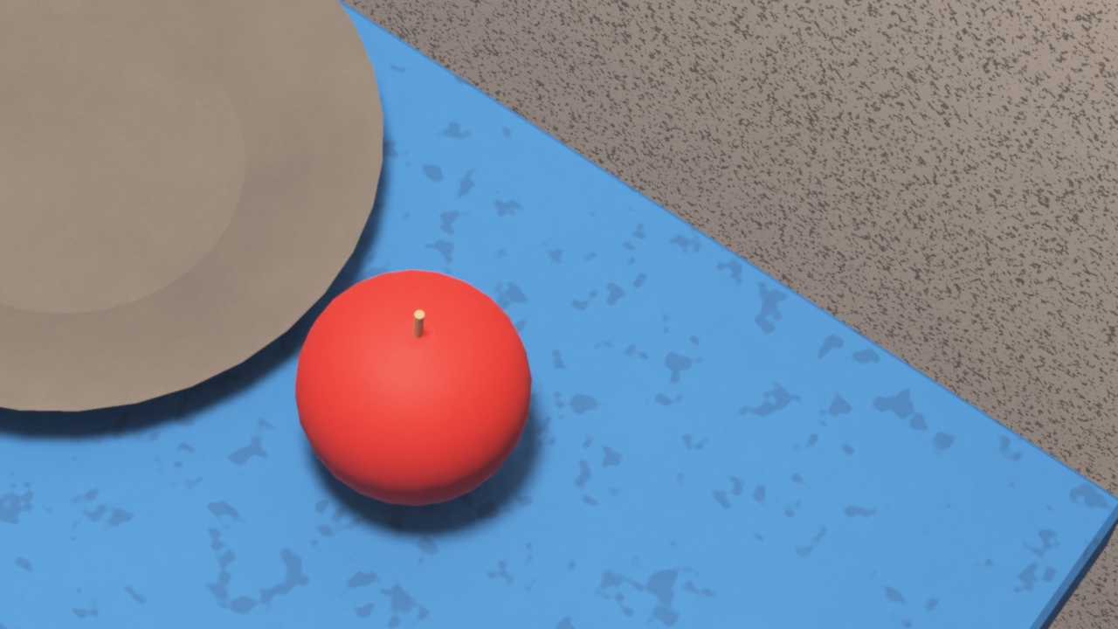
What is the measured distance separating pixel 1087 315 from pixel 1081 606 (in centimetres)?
18.8

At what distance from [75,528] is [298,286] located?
86mm

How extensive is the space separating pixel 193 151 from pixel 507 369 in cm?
12.9

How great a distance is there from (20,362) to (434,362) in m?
0.116

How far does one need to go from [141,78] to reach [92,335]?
8.5cm

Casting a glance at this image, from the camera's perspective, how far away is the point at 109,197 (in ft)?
3.058

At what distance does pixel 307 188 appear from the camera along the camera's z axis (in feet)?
3.047

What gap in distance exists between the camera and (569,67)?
1274mm

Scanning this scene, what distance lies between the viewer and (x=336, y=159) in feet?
3.054

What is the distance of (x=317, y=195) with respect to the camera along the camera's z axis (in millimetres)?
926

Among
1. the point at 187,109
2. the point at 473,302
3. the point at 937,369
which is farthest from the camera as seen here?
the point at 937,369

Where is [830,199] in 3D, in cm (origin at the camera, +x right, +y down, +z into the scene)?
(9.7, -4.1, 123.1)

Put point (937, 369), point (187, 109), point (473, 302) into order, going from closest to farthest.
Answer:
1. point (473, 302)
2. point (187, 109)
3. point (937, 369)

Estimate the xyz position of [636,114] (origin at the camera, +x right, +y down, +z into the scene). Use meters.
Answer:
(0.029, -0.074, 1.269)

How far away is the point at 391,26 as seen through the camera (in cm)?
133.2

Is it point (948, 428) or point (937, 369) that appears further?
point (937, 369)

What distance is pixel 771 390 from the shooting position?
0.923 meters

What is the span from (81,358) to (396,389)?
0.312 feet

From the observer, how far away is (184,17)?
959 millimetres

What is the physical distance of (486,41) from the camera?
51.05 inches

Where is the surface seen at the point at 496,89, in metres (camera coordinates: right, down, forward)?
(-0.024, -0.086, 1.318)

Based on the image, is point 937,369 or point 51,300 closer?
point 51,300
